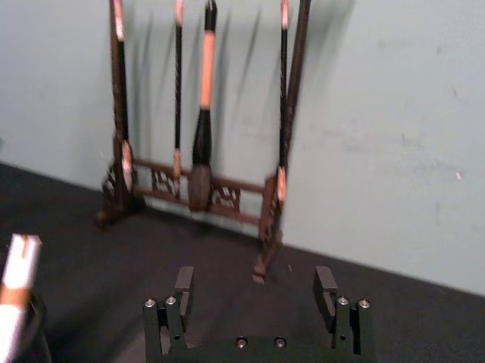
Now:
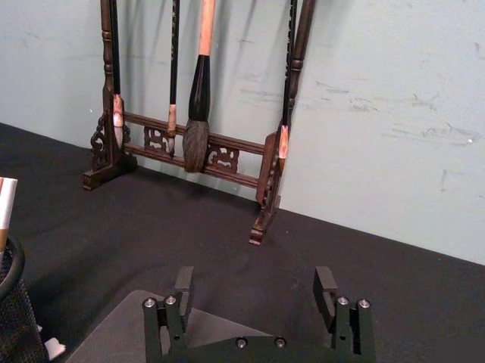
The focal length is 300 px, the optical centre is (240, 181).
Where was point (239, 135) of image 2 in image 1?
[240, 176]
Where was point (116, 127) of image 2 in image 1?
[125, 171]
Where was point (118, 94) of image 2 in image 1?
[126, 140]
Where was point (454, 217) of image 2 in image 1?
[451, 248]
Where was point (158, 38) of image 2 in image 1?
[163, 89]
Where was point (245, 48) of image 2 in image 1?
[243, 96]
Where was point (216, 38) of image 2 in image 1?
[216, 88]
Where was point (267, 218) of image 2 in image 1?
[270, 254]
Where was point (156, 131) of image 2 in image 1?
[162, 175]
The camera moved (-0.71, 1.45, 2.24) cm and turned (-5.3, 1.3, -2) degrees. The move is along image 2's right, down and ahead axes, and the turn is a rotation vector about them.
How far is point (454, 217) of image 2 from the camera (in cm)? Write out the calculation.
Same point in image 1: (451, 248)
Lens distortion: small
With the camera's turn undone = (451, 248) rotated by (5.3, -1.3, 2) degrees = (436, 226)
Disparity in x = 436 - 454 = -18 px
Pixels from centre = 436 - 240 = 196 px
Depth = (focal length * move right - pixels from centre * move ahead) / disparity = (300 * (-0.71) - 196 * 2.24) / (-18) = (-213 - 439.04) / (-18) = -652.04 / (-18) = 36.2 cm
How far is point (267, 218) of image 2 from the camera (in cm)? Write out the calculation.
Same point in image 1: (270, 254)
Lens distortion: small
With the camera's turn undone = (270, 254) rotated by (5.3, -1.3, 2) degrees = (261, 226)
Disparity in y = 226 - 218 = 8 px, too small to triangulate
Estimated depth ~ 37.1 cm
